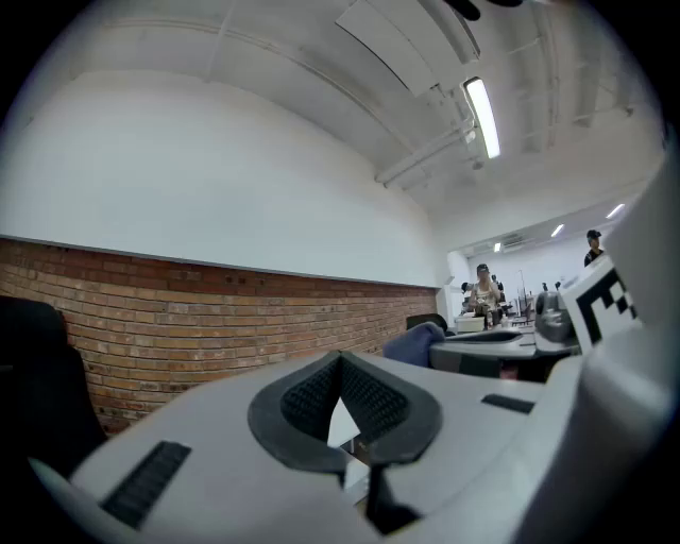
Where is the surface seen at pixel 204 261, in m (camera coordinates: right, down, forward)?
(-0.652, -0.047, 0.638)

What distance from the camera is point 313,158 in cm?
126.2

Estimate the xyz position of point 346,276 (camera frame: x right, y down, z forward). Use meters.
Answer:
(0.051, 0.038, 1.204)

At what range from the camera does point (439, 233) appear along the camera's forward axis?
9.552 ft

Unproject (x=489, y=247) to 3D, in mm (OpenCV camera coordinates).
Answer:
(5877, -975, 4942)

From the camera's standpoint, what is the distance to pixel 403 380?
6.1 centimetres

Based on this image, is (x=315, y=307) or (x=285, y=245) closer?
(x=285, y=245)

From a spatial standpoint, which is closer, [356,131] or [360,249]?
[360,249]

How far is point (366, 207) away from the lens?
1.59 meters

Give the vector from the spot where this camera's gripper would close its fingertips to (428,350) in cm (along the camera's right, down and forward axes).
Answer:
(8.2, 2.7, 3.2)

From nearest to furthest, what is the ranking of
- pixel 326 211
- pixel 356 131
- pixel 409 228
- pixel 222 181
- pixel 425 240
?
1. pixel 222 181
2. pixel 326 211
3. pixel 356 131
4. pixel 409 228
5. pixel 425 240

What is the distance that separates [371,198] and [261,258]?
141.1cm

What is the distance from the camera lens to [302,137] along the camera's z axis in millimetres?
1229

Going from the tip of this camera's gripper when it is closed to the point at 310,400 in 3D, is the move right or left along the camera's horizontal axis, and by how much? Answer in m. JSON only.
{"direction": "left", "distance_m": 0.023}

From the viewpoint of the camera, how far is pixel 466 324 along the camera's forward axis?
167.3cm

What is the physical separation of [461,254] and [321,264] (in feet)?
21.05

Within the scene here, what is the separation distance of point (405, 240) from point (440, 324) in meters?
1.25

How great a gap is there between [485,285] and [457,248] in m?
1.05

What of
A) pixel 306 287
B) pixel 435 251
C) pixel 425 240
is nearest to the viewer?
pixel 306 287

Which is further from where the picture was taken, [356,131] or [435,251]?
[435,251]

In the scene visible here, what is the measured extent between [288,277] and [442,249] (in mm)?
2993

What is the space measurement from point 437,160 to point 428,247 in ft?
4.78

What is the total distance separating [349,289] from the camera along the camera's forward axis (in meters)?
1.38

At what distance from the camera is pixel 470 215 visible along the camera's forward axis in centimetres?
250.5

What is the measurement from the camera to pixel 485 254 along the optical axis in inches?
209.69

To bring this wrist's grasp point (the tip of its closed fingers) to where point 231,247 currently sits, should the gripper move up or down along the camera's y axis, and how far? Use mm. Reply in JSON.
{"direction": "up", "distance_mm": 181}

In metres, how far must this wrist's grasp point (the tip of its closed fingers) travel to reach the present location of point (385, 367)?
0.04
